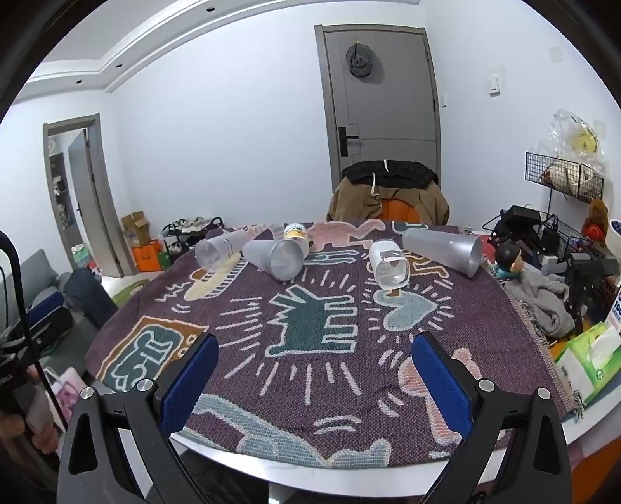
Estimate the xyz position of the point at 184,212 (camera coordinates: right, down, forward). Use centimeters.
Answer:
(-129.2, -54.0, 208.6)

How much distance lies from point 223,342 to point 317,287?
20.3 centimetres

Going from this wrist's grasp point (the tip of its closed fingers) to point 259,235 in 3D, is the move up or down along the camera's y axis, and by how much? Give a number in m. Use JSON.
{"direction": "up", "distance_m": 0.127}

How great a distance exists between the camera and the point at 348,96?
143.7 centimetres

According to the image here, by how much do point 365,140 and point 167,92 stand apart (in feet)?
6.274

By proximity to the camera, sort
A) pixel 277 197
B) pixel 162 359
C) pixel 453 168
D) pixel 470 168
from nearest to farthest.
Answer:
pixel 162 359 → pixel 470 168 → pixel 453 168 → pixel 277 197

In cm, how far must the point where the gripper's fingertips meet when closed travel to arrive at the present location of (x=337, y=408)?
16.4

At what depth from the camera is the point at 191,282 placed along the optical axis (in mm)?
525

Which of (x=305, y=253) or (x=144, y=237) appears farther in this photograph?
(x=144, y=237)

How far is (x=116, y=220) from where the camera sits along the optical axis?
203.3cm

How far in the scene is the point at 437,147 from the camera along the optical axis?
152.1 cm

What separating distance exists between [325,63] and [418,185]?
1241 mm

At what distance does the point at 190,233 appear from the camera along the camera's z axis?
1.928 m

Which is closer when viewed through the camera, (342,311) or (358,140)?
(342,311)

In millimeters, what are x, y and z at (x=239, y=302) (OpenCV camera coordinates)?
(-143, 68, 438)

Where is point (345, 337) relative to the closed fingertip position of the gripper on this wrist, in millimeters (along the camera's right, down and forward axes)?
(44, 66, 204)

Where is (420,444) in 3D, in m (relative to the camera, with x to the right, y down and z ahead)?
(0.108, 0.181, 0.175)

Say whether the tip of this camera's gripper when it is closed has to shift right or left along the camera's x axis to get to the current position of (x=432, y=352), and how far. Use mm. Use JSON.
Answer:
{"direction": "right", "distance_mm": 50}

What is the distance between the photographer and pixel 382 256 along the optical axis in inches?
16.16

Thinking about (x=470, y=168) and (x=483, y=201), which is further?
(x=470, y=168)

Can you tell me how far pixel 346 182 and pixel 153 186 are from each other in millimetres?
2056

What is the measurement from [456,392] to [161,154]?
258.8 centimetres

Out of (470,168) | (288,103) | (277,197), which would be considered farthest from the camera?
(277,197)

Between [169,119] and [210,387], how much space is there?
2.391 meters

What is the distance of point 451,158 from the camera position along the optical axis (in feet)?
4.444

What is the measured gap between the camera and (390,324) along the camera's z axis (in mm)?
345

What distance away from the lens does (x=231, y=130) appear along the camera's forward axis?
1.665 m
